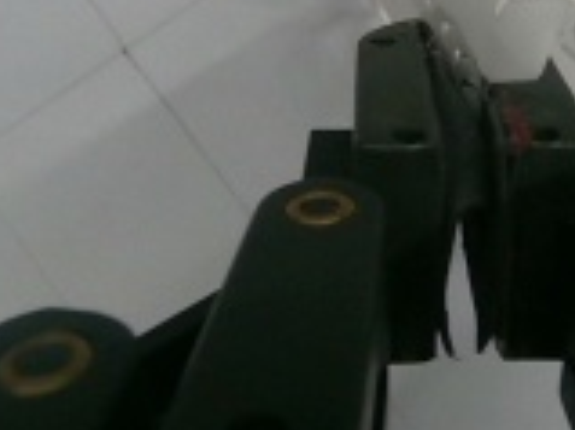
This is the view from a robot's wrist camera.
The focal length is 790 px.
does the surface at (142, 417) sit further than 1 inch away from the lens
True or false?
True
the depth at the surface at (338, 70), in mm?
About 126 millimeters
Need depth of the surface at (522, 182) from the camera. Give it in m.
About 0.083 meters
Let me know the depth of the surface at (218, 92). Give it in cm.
About 12.7 centimeters
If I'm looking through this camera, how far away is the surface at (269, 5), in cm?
About 12.7 centimeters
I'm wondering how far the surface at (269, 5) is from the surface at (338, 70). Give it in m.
About 0.015 meters
